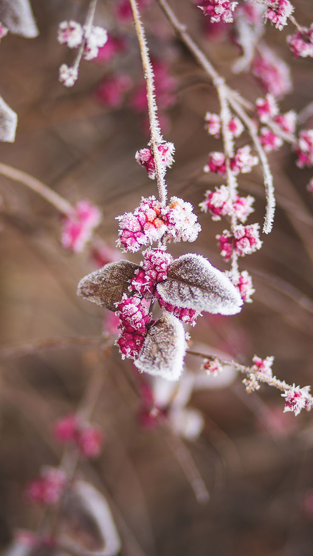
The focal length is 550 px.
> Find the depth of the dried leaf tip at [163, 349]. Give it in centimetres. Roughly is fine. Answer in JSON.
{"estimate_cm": 16}
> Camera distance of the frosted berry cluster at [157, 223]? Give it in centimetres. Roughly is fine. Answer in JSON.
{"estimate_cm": 17}
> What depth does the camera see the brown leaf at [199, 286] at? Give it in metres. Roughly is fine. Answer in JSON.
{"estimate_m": 0.17}
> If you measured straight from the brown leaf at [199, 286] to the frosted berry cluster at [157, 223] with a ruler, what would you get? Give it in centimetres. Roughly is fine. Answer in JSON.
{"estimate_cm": 2}
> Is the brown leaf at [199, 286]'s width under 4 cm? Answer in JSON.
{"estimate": true}
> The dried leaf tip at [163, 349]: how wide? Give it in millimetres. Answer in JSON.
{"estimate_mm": 13}
